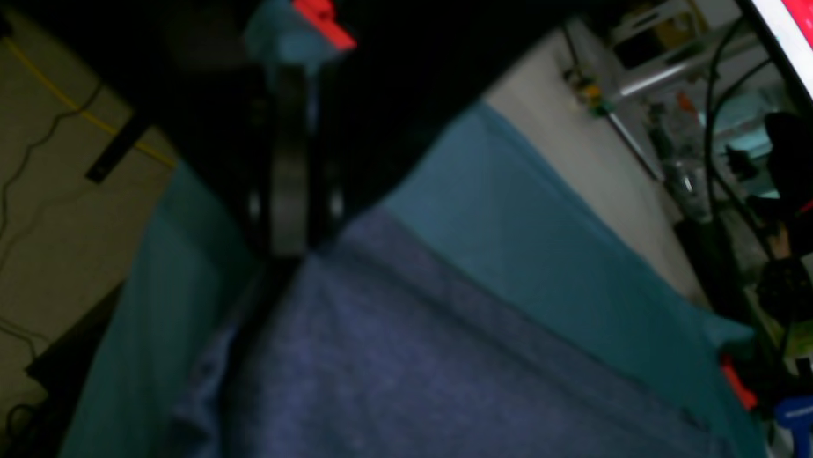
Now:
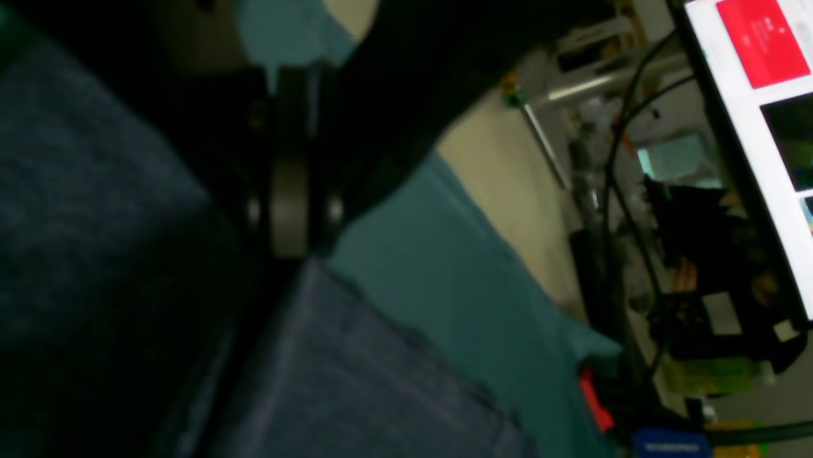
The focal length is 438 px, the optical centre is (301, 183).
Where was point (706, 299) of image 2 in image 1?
[804, 260]
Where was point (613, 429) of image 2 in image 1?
[757, 406]
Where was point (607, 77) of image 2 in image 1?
[680, 67]
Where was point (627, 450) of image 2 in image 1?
[770, 422]
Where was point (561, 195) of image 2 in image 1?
[656, 187]
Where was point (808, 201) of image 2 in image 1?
out of view
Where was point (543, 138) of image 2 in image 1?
[629, 138]
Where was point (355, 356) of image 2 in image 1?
[582, 389]
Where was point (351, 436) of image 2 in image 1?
[601, 454]
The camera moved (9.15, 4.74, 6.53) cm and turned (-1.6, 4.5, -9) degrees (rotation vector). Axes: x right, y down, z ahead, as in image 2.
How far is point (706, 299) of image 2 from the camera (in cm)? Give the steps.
In image 1: (804, 260)
Lens distortion: too large to triangulate
Depth ≈ 95.9 cm
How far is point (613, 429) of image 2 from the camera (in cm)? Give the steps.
In image 1: (757, 406)
Lens distortion: too large to triangulate
Depth ≈ 46.0 cm
